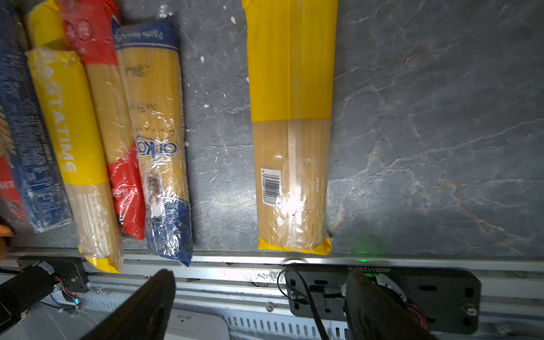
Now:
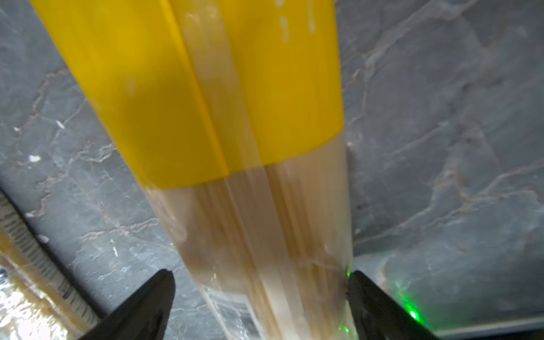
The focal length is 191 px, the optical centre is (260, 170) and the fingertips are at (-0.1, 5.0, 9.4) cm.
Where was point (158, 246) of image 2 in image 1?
[238, 161]
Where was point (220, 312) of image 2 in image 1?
[264, 185]
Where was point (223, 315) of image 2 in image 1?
[265, 186]
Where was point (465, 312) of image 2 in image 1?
[385, 243]
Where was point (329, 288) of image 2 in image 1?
[313, 177]
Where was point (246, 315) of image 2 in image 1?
[277, 182]
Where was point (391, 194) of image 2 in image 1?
[350, 158]
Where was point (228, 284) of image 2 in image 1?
[274, 165]
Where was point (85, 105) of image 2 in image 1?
[237, 91]
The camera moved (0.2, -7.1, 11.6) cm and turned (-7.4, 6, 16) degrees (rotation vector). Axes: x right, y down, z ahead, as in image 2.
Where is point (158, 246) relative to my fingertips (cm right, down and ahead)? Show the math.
Same point in image 1: (238, 161)
Lens distortion: small
Corrected for the turn = (238, 161) rotated by (7.4, -6, -16) degrees = (212, 145)
Disparity in y = 145 - 246 = -101 px
Pixels from centre = 145 - 170 = -25 px
Depth = (focal length * move down - pixels from centre * move ahead) / disparity = (191 * (-7.1) - (-25) * 11.6) / (-101) = (-1356.1 - (-290)) / (-101) = -1066.1 / (-101) = 10.6 cm
Right of the camera: about -5.6 cm
Down from the camera: about 4.0 cm
Offset = (right, down, depth) - fingertips = (-5.6, 4.0, 10.6) - (-0.1, 5.0, 9.4) = (-5.5, -1.0, 1.2) cm
Is that point where the fingertips would close? no
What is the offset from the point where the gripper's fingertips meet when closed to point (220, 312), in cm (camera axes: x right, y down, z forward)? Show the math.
Same point in image 1: (264, 185)
Lens distortion: small
Corrected for the turn = (264, 185) rotated by (7.4, -6, -16) degrees = (245, 162)
Disparity in y = 162 - 312 = -150 px
Pixels from centre = 162 - 170 = -8 px
Depth = (focal length * move down - pixels from centre * move ahead) / disparity = (191 * (-7.1) - (-8) * 11.6) / (-150) = (-1356.1 - (-92.8)) / (-150) = -1263.3 / (-150) = 8.4 cm
Right of the camera: about -1.8 cm
Down from the camera: about 6.0 cm
Offset = (right, down, depth) - fingertips = (-1.8, 6.0, 8.4) - (-0.1, 5.0, 9.4) = (-1.7, 1.0, -1.0) cm
Is that point where the fingertips would close? yes
